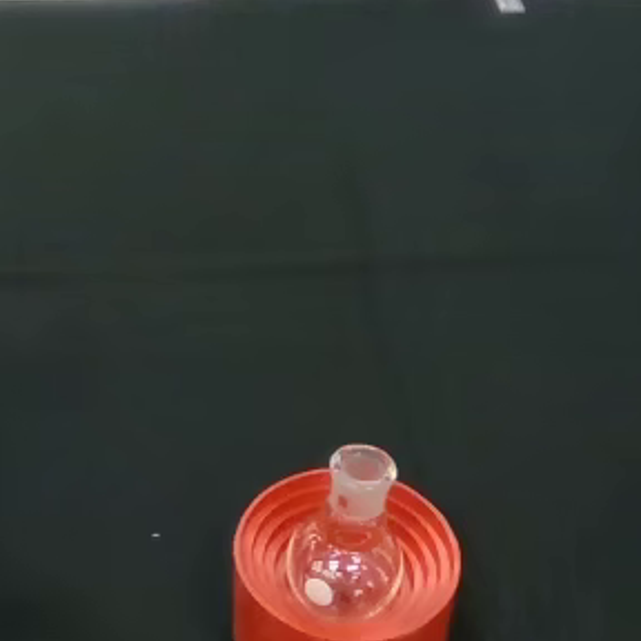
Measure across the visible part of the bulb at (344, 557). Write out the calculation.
Real size: about 7.1 cm
Edges: (344, 448), (344, 619)
Size in pixels = 619 - 448 = 171 px
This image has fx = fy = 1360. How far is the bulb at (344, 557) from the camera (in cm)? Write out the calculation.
Depth = focal length * real size / size in pixels = 1360 * 7.1 / 171 = 56.5 cm
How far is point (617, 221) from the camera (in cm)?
83.3
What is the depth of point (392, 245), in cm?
81.4
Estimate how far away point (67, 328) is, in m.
0.754
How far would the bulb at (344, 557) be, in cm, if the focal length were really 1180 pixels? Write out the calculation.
Depth = focal length * real size / size in pixels = 1180 * 7.1 / 171 = 49.0 cm
